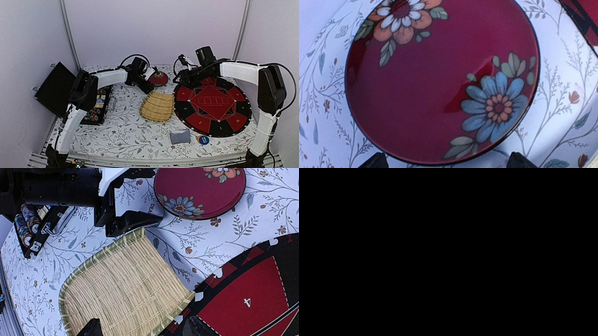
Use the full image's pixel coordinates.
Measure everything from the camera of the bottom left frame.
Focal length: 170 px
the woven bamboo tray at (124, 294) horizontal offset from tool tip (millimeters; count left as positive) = +24
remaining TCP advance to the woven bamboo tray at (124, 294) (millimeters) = 130
